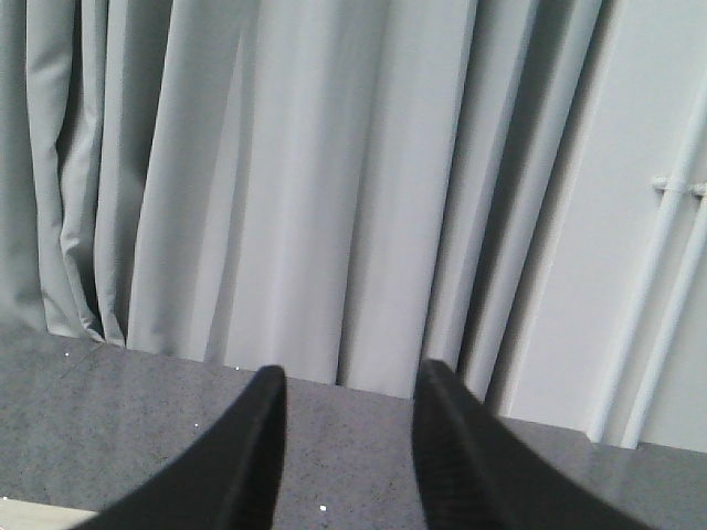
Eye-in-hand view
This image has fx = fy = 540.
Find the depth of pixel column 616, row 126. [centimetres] Roughly 65.9 cm from the viewpoint.
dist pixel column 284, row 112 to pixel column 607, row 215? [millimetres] Straight line: 428 mm.
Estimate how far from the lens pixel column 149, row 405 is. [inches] 24.4 in or so.
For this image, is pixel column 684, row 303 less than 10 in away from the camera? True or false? false
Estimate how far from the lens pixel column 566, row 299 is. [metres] I'd say 0.710 m.
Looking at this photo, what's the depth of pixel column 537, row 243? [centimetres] 71.9 cm from the camera.
